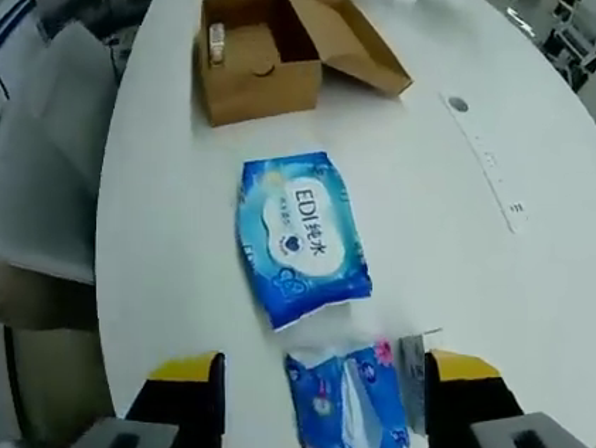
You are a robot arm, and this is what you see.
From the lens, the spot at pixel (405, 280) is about 0.33 m away.
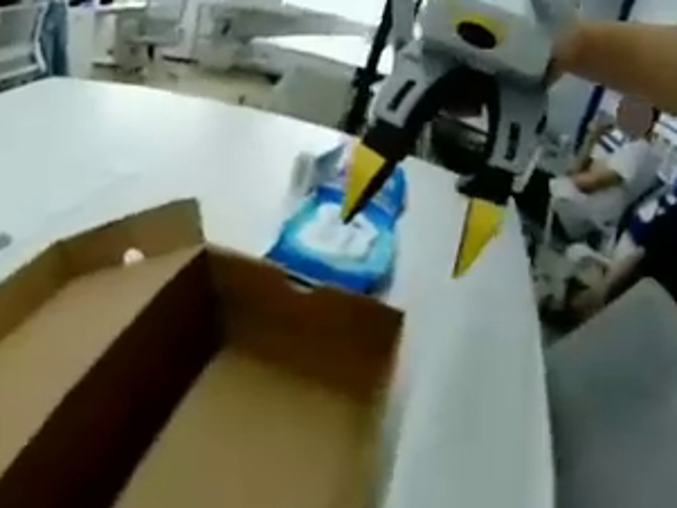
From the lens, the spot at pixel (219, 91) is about 3.93 m away.
